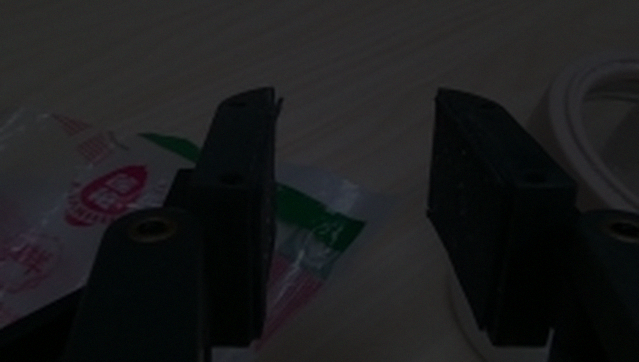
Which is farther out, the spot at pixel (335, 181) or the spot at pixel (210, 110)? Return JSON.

{"result": "spot at pixel (210, 110)"}

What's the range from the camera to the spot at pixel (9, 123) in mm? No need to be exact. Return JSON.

{"result_mm": 181}

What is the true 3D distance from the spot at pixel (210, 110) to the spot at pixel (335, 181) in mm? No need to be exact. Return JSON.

{"result_mm": 98}

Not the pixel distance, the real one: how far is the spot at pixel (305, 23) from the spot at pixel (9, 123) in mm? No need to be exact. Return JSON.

{"result_mm": 175}

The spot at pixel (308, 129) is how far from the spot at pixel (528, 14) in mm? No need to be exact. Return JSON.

{"result_mm": 176}

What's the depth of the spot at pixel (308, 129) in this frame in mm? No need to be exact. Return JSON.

{"result_mm": 267}

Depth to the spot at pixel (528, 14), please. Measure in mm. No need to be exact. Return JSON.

{"result_mm": 353}

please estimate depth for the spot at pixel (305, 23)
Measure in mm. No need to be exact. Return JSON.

{"result_mm": 316}

